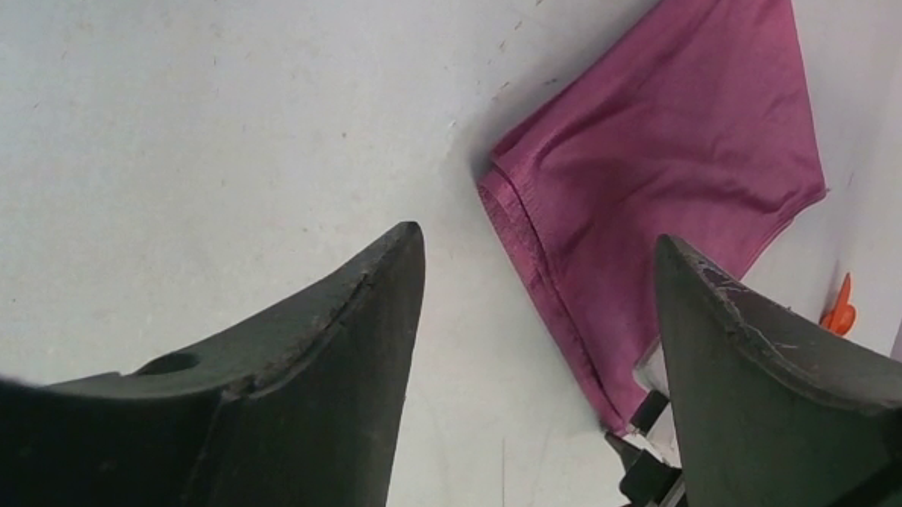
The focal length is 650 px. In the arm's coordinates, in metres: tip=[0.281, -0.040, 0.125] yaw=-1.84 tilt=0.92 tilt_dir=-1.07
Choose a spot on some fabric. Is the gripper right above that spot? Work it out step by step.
Fabric: pixel (667, 149)
Spot straight below the gripper: (313, 149)
Offset right in the picture ≈ 0.204 m
Offset up in the picture ≈ -0.038 m
Picture right, in the arm's axes = (cos(yaw), sin(yaw)) = (cos(-1.84), sin(-1.84)) = (-0.266, -0.964)
Picture up, in the arm's axes = (-sin(yaw), cos(yaw)) = (0.964, -0.266)
Move = offset right × picture right + offset up × picture up = 0.204 × (-0.266, -0.964) + (-0.038) × (0.964, -0.266) = (-0.091, -0.187) m
Target = tip + move = (0.281, -0.040) + (-0.091, -0.187) = (0.190, -0.227) m
Length of the move = √((-0.091)² + (-0.187)²) = 0.208 m
Lined up (within 0.02 m)? 0.208 ≥ 0.02, so no
